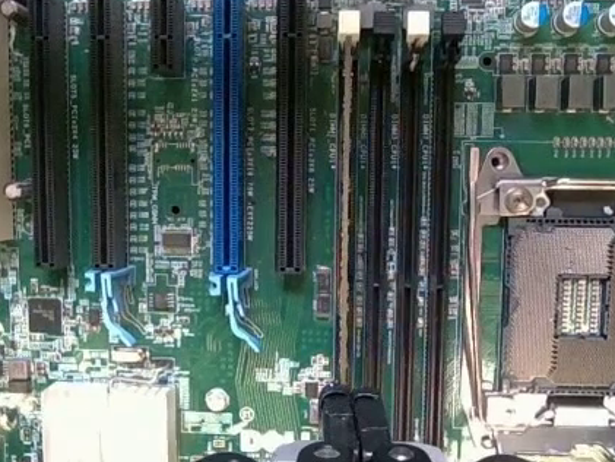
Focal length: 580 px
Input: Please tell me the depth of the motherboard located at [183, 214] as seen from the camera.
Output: 195 mm
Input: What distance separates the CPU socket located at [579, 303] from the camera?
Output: 189 mm
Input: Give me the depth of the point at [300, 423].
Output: 198 mm
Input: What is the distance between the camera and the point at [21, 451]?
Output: 205 mm
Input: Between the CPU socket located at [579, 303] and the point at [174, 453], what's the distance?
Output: 147 mm
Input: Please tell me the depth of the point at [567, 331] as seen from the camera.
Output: 190 mm
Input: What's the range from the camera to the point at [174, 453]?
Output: 199 mm
